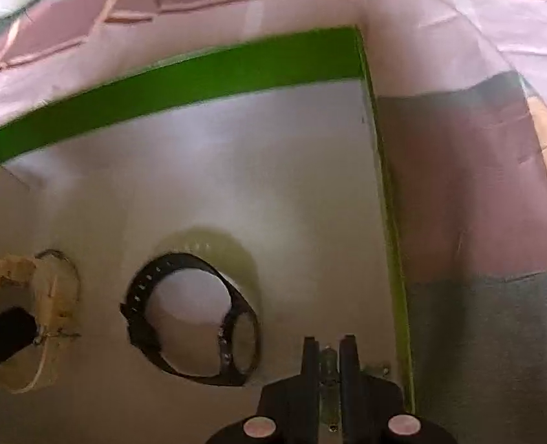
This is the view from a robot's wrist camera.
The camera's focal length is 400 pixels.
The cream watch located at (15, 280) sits 17.0 centimetres from the camera.
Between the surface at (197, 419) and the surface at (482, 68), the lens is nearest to the surface at (197, 419).
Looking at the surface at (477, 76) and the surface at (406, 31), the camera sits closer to the surface at (477, 76).
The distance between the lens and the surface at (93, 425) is 18.7 centimetres.
